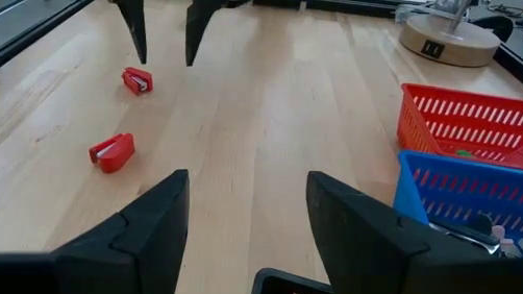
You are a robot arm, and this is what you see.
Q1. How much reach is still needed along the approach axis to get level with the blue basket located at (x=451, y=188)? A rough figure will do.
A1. about 5 in

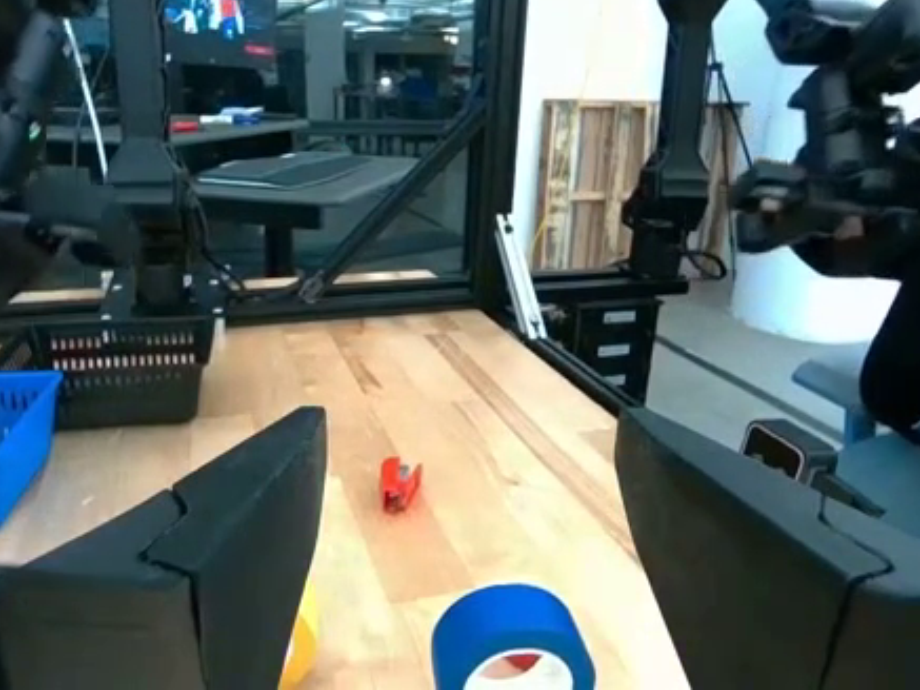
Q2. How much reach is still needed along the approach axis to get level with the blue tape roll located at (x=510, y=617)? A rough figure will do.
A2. about 4 in

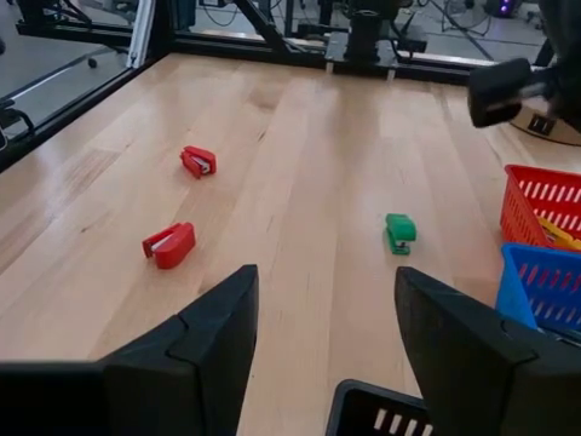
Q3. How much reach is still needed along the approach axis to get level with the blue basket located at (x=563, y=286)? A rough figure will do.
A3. about 5 in

